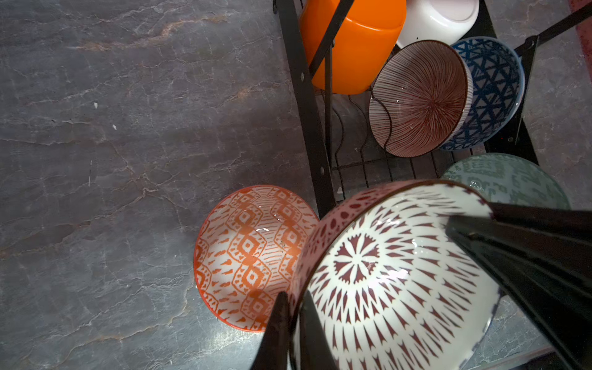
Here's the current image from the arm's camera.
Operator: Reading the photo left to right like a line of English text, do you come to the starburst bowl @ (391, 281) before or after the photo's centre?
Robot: After
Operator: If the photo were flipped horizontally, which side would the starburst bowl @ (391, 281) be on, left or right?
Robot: Left
